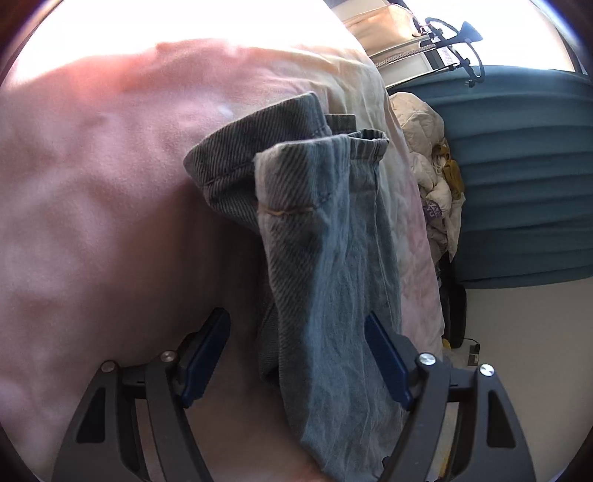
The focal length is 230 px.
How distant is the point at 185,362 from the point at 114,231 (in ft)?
0.186

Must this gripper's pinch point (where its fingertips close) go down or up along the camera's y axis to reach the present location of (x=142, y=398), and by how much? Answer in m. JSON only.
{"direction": "down", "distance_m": 0.021}

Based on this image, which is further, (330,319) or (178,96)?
(330,319)

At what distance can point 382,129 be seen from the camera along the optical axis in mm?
297

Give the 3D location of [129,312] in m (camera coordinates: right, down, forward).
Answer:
(-0.068, 0.024, 0.072)

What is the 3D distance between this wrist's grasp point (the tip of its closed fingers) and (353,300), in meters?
0.077

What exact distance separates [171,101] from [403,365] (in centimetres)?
15.9

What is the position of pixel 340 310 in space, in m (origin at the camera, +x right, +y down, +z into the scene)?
(0.036, 0.046, 0.179)

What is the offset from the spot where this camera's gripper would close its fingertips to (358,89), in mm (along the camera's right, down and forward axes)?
(79, -240, 94)

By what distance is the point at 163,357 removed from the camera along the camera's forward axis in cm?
6.8

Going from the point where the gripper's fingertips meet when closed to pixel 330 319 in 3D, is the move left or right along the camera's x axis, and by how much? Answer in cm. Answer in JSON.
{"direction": "right", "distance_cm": 2.7}

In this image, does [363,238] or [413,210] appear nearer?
[363,238]

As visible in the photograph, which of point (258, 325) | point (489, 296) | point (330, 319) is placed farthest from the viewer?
point (489, 296)

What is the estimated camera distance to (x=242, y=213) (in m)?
0.079

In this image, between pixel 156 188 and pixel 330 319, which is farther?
pixel 330 319

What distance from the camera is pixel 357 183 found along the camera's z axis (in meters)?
0.173

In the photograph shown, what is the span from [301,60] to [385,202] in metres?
0.216

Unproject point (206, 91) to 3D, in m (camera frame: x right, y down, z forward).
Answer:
(-0.052, -0.094, 0.100)

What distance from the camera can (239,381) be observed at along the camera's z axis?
0.370 feet

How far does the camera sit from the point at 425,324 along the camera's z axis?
49.2 cm

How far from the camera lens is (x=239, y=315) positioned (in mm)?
119

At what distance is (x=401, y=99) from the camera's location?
2.465 feet

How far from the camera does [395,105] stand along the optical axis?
75.5 cm

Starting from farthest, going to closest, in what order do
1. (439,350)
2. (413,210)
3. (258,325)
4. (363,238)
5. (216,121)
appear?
(439,350) > (413,210) > (363,238) > (258,325) > (216,121)

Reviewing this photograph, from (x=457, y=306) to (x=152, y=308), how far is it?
1.986 m

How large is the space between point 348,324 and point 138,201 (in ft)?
0.583

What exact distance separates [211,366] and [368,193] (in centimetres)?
17.6
